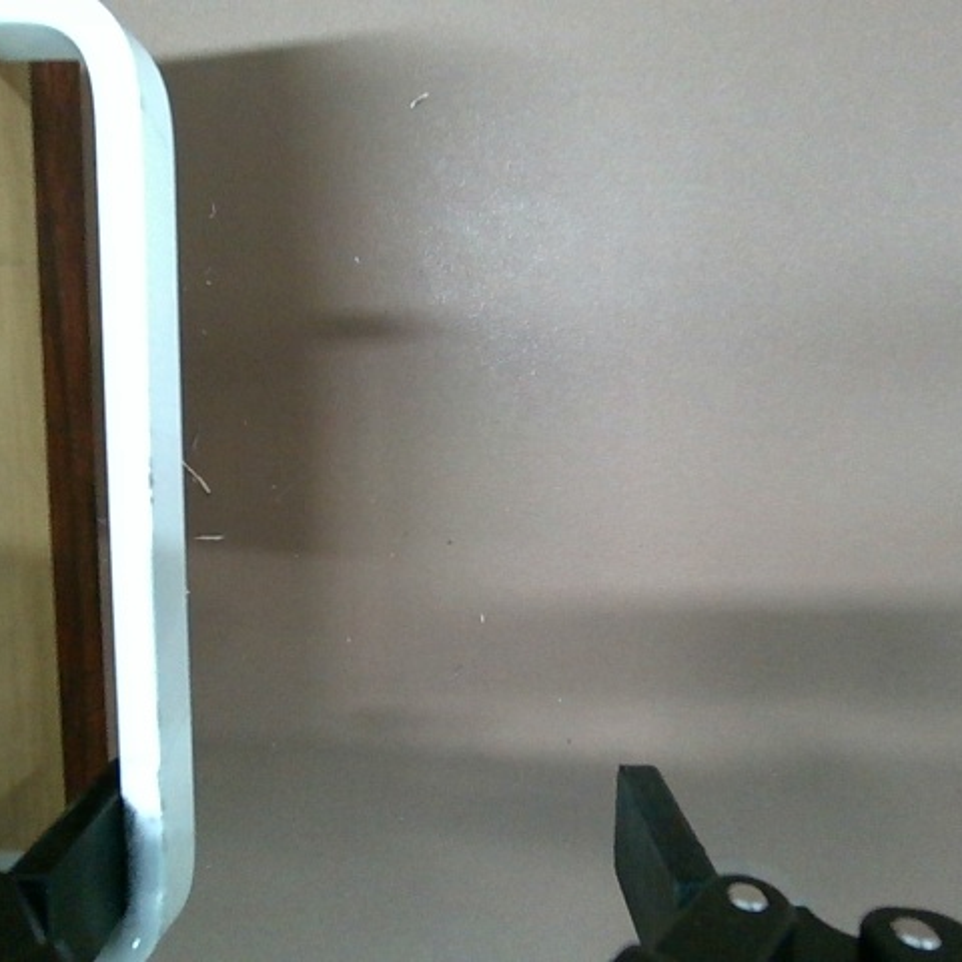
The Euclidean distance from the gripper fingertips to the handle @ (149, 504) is 8.0 centimeters.
